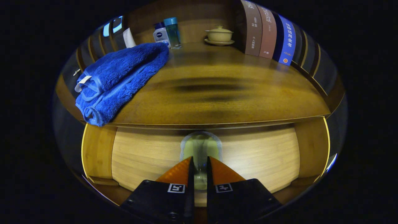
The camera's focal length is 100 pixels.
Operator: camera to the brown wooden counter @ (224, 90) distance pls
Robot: 11.2 centimeters.
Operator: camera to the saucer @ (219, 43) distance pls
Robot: 20.1 centimeters.
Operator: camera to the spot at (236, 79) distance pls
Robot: 12.2 centimeters.
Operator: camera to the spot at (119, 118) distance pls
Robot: 9.9 centimeters.
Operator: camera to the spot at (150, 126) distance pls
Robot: 9.3 centimeters.
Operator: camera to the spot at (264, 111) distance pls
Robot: 9.2 centimeters.
